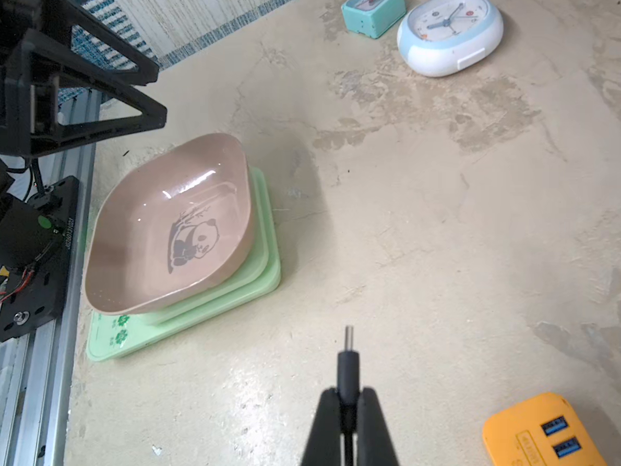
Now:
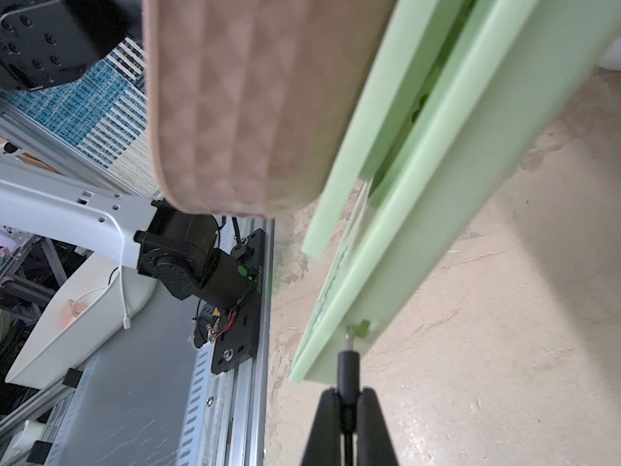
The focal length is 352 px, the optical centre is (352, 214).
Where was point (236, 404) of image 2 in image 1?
[31, 371]
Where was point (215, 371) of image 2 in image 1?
[0, 339]
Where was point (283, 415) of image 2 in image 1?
[95, 373]
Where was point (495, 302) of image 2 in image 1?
[314, 253]
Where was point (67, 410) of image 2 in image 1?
out of view
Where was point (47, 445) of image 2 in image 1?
out of view
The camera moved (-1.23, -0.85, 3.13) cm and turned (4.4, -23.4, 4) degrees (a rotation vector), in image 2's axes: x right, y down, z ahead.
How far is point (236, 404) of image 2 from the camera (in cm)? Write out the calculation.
Same point in image 1: (31, 371)
Lens distortion: small, but non-square pixels can throw off triangulation
Estimated depth: about 38.7 cm
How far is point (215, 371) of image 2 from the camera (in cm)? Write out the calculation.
Same point in image 1: (0, 339)
Lens distortion: small, but non-square pixels can throw off triangulation
Estimated depth: about 42.8 cm
